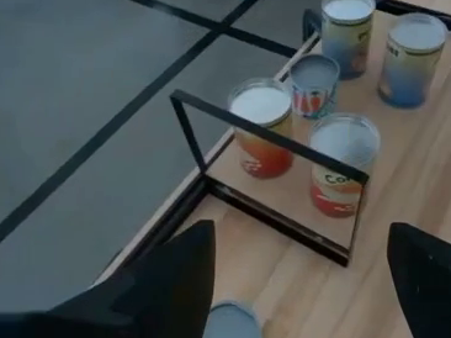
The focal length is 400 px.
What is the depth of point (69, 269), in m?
1.414
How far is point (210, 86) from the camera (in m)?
1.902
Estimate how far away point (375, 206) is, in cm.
50.2
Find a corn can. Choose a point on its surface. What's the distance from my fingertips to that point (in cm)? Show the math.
Where the fingertips would meet: at (310, 245), depth ≈ 11.0 cm
Corn can: at (349, 4), depth ≈ 50.8 cm
Forward = object depth − fingertip depth = 50.8 − 11.0 = 39.8 cm
Right of the fingertips ≈ 8.6 cm
Down from the fingertips ≈ -23.7 cm
Total distance = √(forward² + right² + down²) = √(39.8² + 8.6² + (-23.7)²) = 47.1 cm
